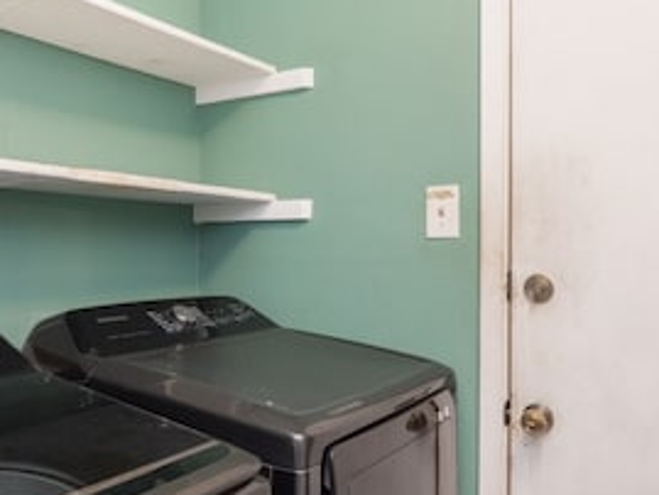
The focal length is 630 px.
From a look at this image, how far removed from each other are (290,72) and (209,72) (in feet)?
0.81

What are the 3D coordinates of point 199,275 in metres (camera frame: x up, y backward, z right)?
(-0.10, -2.12, -0.45)

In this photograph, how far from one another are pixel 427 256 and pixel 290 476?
0.83 metres

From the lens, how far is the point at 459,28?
1652mm

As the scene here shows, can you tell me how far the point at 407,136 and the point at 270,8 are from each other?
64 centimetres

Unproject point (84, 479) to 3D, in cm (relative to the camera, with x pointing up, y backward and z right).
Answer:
(-30, -81, -33)

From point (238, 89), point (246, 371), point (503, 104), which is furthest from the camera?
point (238, 89)

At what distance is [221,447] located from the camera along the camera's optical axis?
3.15ft

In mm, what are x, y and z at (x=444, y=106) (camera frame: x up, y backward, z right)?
(369, -1674, 294)

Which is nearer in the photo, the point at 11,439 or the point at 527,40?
the point at 11,439

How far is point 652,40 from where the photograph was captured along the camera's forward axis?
144 cm

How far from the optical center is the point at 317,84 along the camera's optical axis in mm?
1864

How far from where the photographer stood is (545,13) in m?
1.55

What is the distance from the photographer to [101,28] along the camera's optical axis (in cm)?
154

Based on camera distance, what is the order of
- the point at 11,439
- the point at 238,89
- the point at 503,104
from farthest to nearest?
the point at 238,89, the point at 503,104, the point at 11,439

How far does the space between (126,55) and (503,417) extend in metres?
1.39

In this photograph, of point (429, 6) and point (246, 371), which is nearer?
point (246, 371)

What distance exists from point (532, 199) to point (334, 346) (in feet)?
2.04

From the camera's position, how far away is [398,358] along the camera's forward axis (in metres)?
1.59

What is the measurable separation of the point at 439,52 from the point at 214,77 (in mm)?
710

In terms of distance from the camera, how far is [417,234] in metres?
1.71

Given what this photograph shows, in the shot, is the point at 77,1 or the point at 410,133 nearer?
the point at 77,1

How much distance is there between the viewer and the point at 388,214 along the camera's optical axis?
1749 mm
